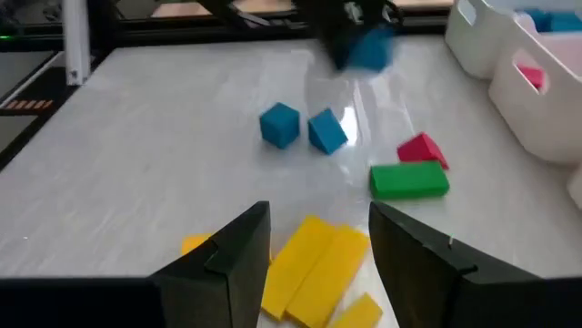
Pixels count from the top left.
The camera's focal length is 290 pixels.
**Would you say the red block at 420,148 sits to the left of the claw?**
no

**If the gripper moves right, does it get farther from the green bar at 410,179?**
no

